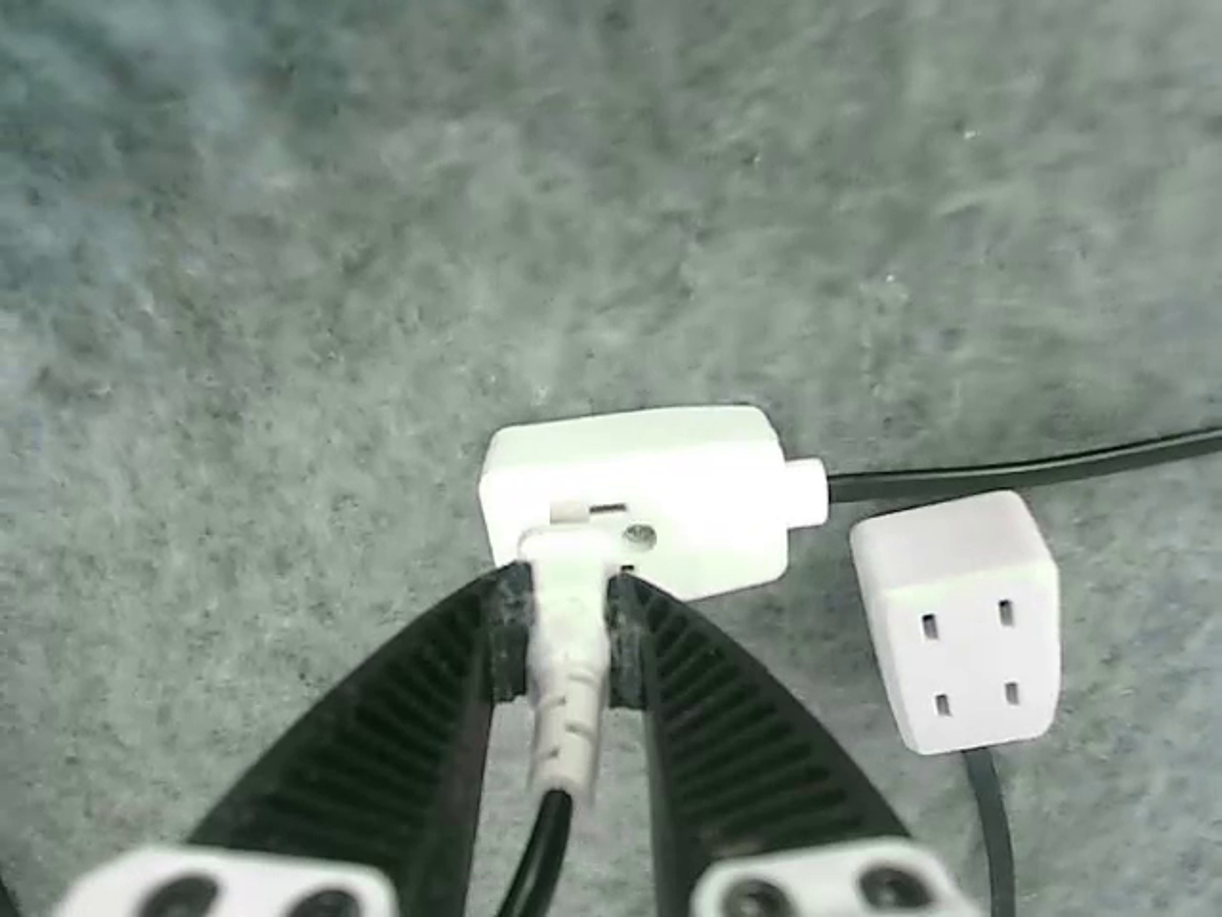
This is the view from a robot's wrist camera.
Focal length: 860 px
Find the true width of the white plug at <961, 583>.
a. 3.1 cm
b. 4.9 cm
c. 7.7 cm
a.
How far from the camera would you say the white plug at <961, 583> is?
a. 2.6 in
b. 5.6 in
b.
